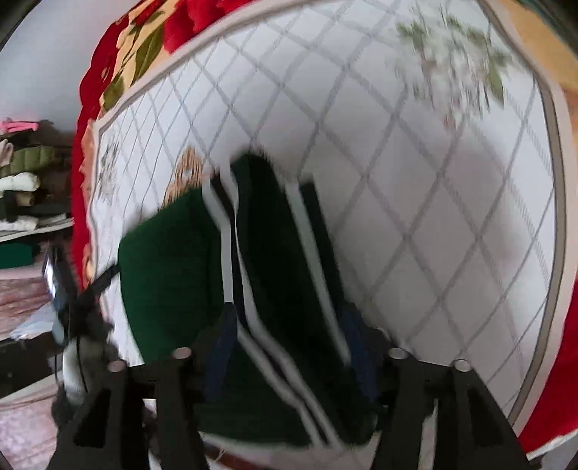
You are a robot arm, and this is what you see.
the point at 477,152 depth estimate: 10 cm
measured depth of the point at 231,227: 15 cm
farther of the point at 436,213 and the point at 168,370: the point at 436,213
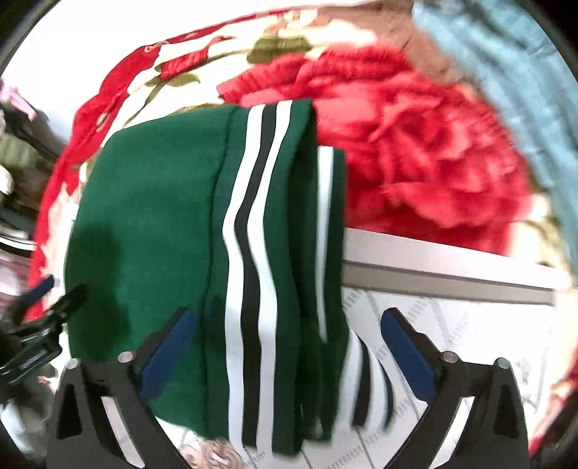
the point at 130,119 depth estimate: 26 cm
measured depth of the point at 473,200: 16 cm
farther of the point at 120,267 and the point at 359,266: the point at 359,266
